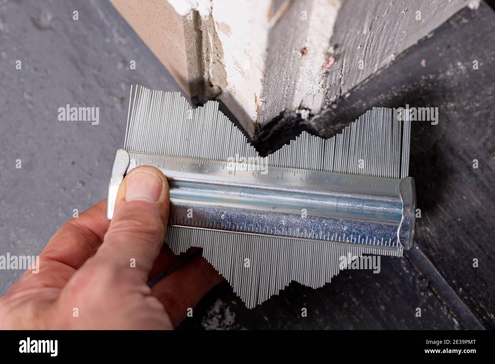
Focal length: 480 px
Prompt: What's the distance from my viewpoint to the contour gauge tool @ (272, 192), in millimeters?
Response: 239mm.

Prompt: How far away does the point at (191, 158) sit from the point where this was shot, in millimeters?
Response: 242mm.

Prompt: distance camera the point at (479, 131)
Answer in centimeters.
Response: 27.6cm.

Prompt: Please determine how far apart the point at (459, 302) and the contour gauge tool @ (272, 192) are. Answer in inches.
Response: 5.1in.

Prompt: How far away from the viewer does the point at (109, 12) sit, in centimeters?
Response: 32.3cm.

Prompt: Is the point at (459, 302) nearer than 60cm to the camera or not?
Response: Yes.

